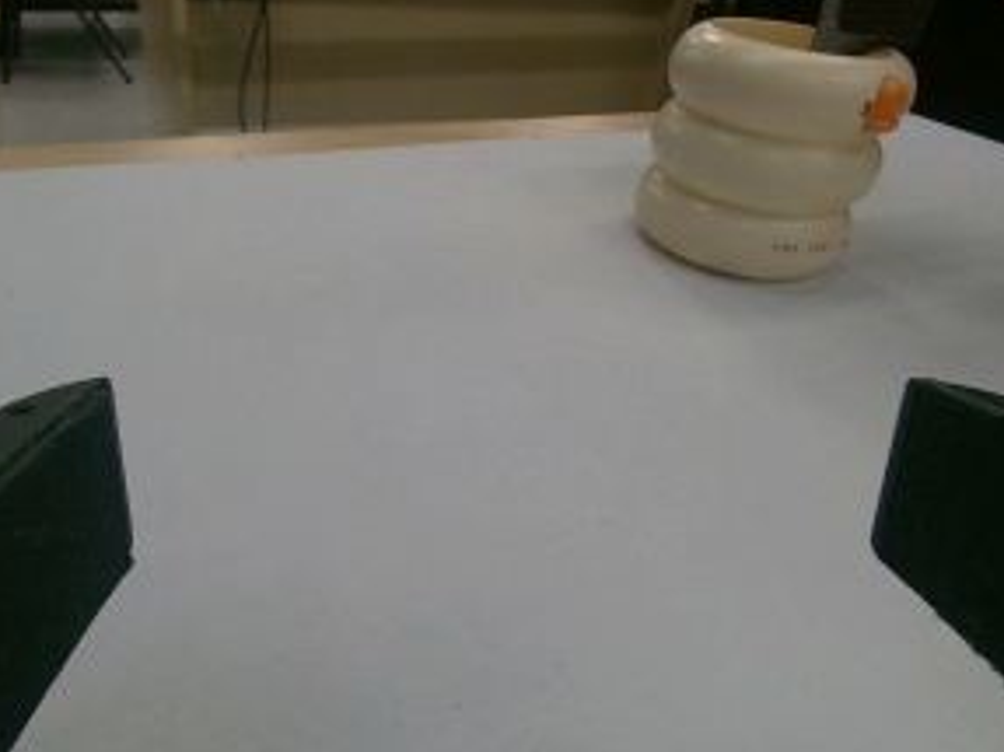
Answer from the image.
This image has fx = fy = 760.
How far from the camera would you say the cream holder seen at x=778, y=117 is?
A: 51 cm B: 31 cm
B: 31 cm
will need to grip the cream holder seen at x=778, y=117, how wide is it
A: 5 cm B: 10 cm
B: 10 cm
